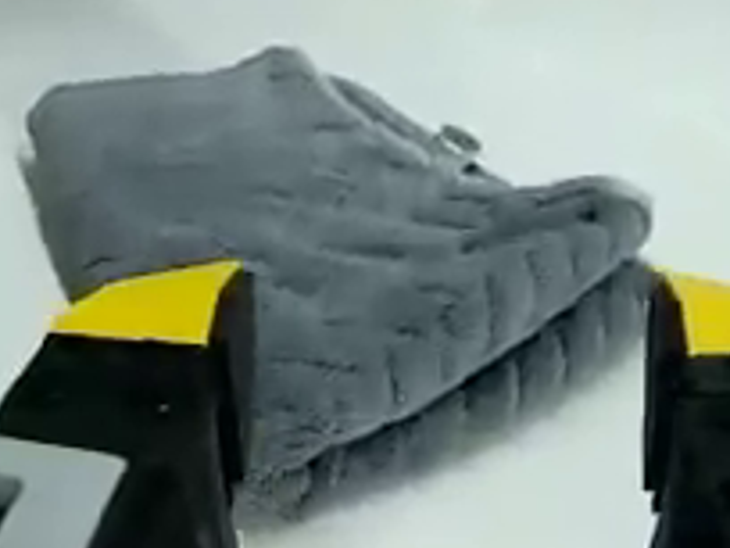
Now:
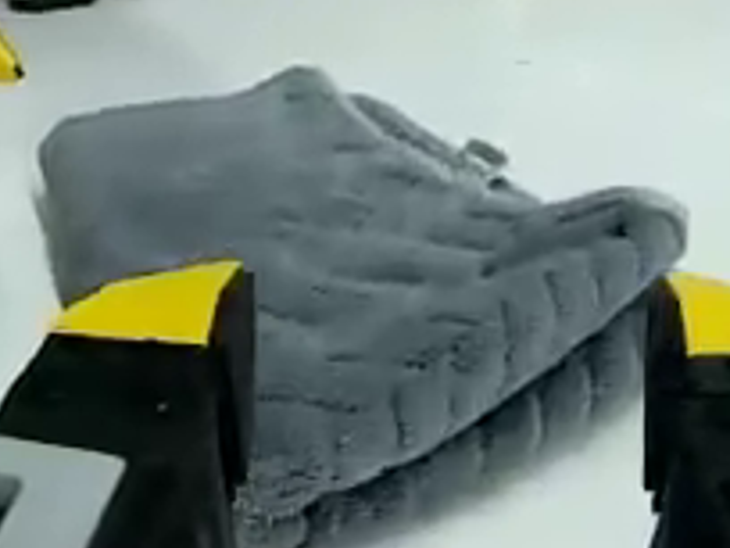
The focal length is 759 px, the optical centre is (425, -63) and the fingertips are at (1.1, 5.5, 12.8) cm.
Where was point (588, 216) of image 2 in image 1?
[562, 202]
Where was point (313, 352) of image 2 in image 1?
[309, 318]
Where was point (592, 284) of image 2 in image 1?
[566, 263]
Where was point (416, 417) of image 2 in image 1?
[410, 378]
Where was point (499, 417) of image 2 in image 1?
[480, 380]
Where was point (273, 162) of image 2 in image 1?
[257, 139]
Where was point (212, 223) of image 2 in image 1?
[201, 195]
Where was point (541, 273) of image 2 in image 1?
[520, 252]
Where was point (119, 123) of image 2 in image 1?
[103, 95]
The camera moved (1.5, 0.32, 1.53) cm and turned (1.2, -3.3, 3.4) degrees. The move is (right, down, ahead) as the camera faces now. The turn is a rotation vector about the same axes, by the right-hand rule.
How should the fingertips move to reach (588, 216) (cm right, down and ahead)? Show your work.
In image 1: (562, 202)
Lens distortion: large, but it mostly cancels out here
With the camera's turn undone = (562, 202) rotated by (-1.2, 3.3, -3.4) degrees = (625, 213)
Parallax in x = 625 - 588 = 37 px
Pixels from centre = 625 - 425 = 200 px
Depth = (focal length · move right - pixels from centre · move ahead) / parallax = (759 · 1.5 - 200 · 1.53) / 37 = (1138.5 - 306) / 37 = 832.5 / 37 = 22.5 cm
Right of the camera ≈ 5.1 cm
Down from the camera ≈ 8.8 cm
Offset = (right, down, depth) - fingertips = (5.1, 8.8, 22.5) - (1.1, 5.5, 12.8) = (4.0, 3.3, 9.7) cm
If I closed now, would that point be between the fingertips? no
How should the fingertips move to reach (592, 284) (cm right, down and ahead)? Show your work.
In image 1: (566, 263)
Lens distortion: large, but it mostly cancels out here
With the camera's turn undone = (566, 263) rotated by (-1.2, 3.3, -3.4) degrees = (633, 276)
Parallax in x = 633 - 592 = 41 px
Pixels from centre = 633 - 425 = 208 px
Depth = (focal length · move right - pixels from centre · move ahead) / parallax = (759 · 1.5 - 208 · 1.53) / 41 = (1138.5 - 318.24) / 41 = 820.26 / 41 = 20.0 cm
Right of the camera ≈ 4.8 cm
Down from the camera ≈ 10.1 cm
Offset = (right, down, depth) - fingertips = (4.8, 10.1, 20.0) - (1.1, 5.5, 12.8) = (3.7, 4.6, 7.2) cm
If I closed now, would that point be between the fingertips? no
